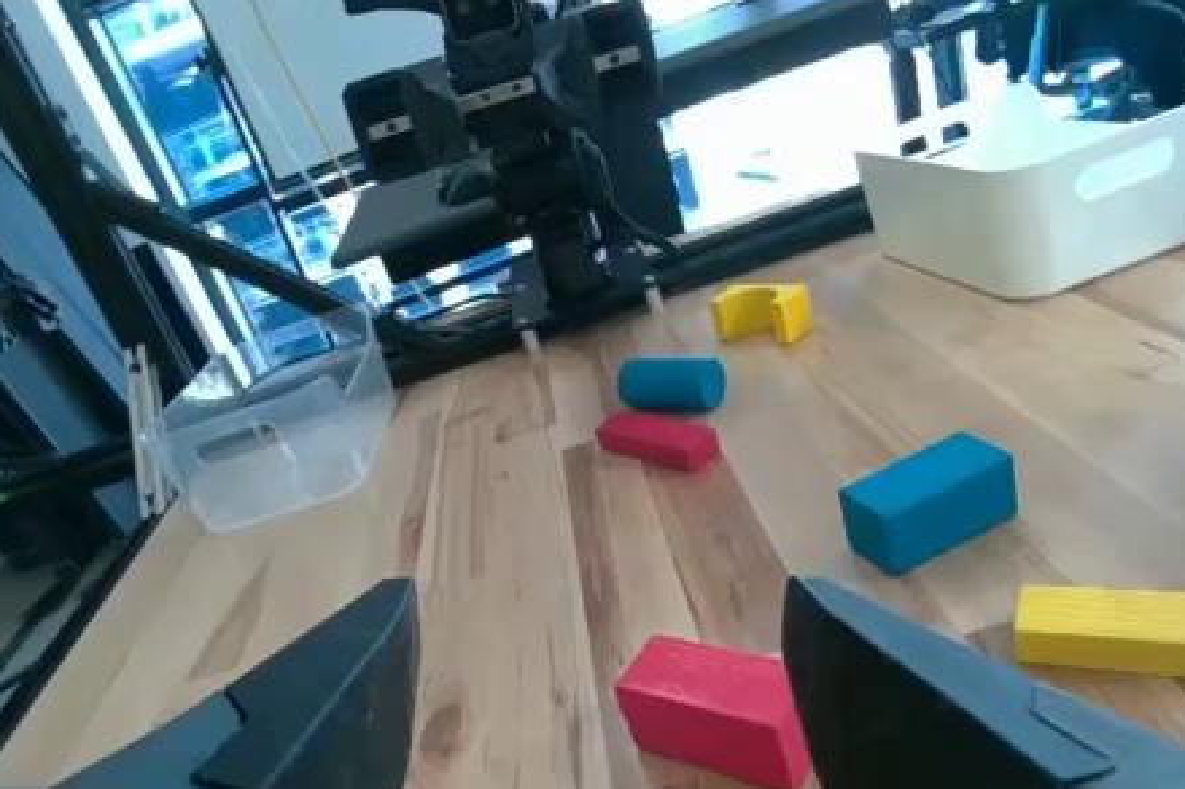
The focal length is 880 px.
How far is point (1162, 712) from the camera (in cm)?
25.2
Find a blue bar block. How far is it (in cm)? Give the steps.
Pixel: (938, 496)
Opposite edges: (849, 542), (1011, 461)
Apparent span = √((1011 - 849)² + (542 - 461)²) = 181 px
Physical span ≈ 6.8 cm
Distance = focal length × physical span / apparent span = 880 × 6.8 / 181 = 33.1 cm
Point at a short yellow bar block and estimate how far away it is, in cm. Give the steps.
Pixel: (1167, 634)
Opposite edges: (1160, 673), (1166, 593)
Apparent span = √((1166 - 1160)² + (673 - 593)²) = 80 px
Physical span ≈ 2.5 cm
Distance = focal length × physical span / apparent span = 880 × 2.5 / 80 = 27.5 cm
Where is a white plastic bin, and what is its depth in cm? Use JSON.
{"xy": [1054, 200], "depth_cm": 47.5}
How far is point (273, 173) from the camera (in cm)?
342.8
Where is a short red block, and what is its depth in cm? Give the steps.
Pixel: (706, 693)
Opposite edges: (701, 765), (735, 652)
Apparent span = √((735 - 701)² + (765 - 652)²) = 118 px
Physical span ≈ 3.9 cm
Distance = focal length × physical span / apparent span = 880 × 3.9 / 118 = 29.1 cm
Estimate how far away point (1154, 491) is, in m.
0.33
